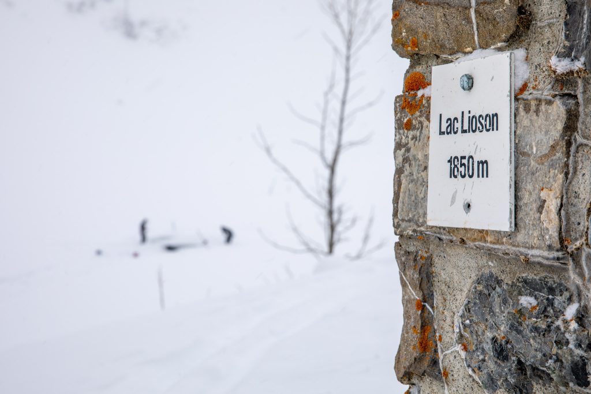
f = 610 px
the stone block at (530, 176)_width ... 0.264 m
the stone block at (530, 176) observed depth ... 0.924 m
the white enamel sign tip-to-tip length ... 0.274 m
